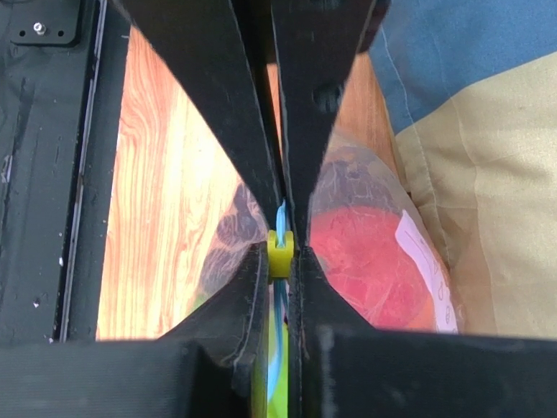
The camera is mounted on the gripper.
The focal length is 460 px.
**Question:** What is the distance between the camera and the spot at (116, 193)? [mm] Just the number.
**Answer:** 423

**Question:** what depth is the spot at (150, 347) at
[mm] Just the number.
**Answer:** 34

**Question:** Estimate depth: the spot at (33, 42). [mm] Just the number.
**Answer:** 439

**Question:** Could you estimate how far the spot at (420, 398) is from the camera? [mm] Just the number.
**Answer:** 32

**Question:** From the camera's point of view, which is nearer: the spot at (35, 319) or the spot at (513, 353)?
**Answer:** spot at (513, 353)

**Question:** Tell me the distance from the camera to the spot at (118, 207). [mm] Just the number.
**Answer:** 422

